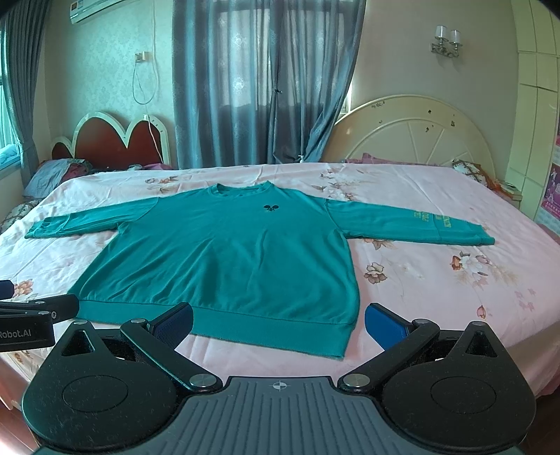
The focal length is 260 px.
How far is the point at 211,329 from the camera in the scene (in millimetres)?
316

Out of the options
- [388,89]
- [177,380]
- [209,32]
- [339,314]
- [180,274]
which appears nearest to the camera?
[177,380]

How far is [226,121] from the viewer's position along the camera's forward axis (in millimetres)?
1784

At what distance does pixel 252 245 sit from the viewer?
48.9 cm

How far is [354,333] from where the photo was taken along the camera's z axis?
1.020 feet

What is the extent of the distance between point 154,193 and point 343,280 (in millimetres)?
624

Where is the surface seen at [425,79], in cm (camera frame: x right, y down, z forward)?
(118.1, -132.6, 157.8)

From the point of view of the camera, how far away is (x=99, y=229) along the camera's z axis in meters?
0.54

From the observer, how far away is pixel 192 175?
2.760ft

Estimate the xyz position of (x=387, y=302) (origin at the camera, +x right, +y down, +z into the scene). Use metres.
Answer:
(0.158, 0.091, 0.356)

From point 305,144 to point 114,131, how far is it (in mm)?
1603

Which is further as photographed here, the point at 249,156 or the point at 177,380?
the point at 249,156

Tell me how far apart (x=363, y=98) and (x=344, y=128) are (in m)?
0.29

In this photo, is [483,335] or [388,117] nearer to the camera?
[483,335]

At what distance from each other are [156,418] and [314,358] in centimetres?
26.8

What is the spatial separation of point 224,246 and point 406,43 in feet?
7.06

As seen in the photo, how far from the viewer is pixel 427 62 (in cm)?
149.7

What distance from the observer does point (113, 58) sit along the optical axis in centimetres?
144.2

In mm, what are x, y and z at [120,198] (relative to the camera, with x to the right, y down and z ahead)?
(-508, -138, 707)

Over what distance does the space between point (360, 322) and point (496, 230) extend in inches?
20.61

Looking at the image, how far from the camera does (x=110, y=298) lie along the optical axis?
1.144 feet

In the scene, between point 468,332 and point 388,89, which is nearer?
point 468,332

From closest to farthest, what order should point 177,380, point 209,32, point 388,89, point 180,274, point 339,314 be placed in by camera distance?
point 177,380, point 339,314, point 180,274, point 209,32, point 388,89
